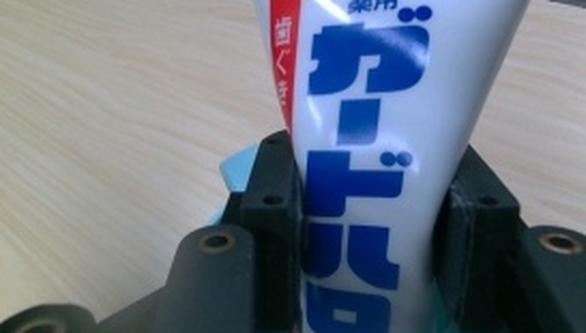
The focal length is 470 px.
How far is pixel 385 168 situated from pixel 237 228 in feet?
0.087

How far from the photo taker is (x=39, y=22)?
1.367 feet

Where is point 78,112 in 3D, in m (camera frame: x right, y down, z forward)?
(-0.147, -0.037, 0.326)

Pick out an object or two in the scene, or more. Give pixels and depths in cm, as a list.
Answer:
- tube (370, 97): 7.6 cm

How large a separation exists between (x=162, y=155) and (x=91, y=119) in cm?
7.0

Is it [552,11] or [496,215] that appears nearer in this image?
[496,215]

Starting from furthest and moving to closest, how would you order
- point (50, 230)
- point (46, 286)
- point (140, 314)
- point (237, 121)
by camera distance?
point (237, 121) > point (50, 230) > point (46, 286) > point (140, 314)

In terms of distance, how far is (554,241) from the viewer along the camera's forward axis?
7.0cm

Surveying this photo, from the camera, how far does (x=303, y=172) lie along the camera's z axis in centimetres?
8.4

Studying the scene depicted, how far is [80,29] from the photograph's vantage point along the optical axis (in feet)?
1.306

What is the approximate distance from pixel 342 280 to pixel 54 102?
0.317m

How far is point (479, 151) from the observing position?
24.9cm

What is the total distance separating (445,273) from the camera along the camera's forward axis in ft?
0.270

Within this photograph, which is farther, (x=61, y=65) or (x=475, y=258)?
(x=61, y=65)

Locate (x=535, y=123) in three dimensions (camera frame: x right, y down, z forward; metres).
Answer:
(0.137, -0.024, 0.255)

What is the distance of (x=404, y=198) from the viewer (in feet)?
0.263

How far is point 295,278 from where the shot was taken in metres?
0.077

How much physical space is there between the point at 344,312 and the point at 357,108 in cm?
3.6
